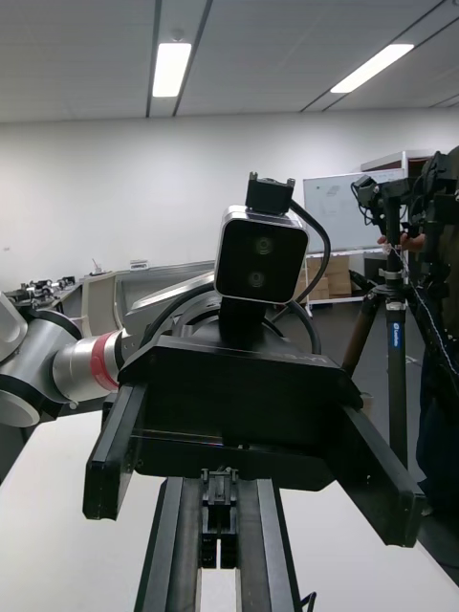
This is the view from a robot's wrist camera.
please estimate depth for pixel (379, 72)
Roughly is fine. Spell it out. fourteen feet
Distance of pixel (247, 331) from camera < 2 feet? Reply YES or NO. YES
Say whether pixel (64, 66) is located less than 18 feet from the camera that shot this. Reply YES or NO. YES
